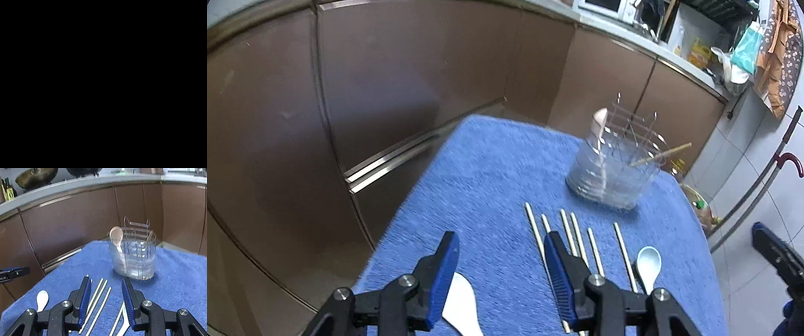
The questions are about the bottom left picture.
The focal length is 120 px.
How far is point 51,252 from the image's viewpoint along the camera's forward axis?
0.61 meters

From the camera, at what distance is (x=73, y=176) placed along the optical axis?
1.02 metres

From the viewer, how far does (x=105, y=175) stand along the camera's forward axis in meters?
0.62

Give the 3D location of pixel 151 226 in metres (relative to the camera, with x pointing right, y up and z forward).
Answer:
(0.431, 0.231, 1.043)

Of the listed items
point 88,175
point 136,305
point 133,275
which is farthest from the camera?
point 88,175

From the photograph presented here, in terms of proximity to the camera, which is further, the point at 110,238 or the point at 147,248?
the point at 110,238

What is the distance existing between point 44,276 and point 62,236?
0.25 metres

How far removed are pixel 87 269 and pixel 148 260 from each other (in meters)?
0.23

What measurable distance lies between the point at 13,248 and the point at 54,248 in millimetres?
223

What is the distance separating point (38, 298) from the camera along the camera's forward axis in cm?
33.3

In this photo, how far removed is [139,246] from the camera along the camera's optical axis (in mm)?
316

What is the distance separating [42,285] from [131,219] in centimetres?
73.2

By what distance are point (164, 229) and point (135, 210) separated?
20.07 inches

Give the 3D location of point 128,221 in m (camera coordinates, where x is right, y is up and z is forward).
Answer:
(0.180, 0.218, 0.855)

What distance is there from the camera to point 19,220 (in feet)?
1.51

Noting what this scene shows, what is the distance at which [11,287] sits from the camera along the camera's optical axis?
1.693 feet

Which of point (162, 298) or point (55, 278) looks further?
point (55, 278)

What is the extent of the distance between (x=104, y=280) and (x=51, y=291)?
18.3 cm

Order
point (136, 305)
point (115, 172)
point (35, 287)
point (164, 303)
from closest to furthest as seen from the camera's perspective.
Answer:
point (136, 305) < point (164, 303) < point (35, 287) < point (115, 172)

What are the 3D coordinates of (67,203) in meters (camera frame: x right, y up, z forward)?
(-0.186, 0.243, 0.573)

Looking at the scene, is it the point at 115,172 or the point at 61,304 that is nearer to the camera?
the point at 61,304

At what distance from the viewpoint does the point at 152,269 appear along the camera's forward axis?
33.7 centimetres

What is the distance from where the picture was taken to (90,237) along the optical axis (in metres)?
0.72
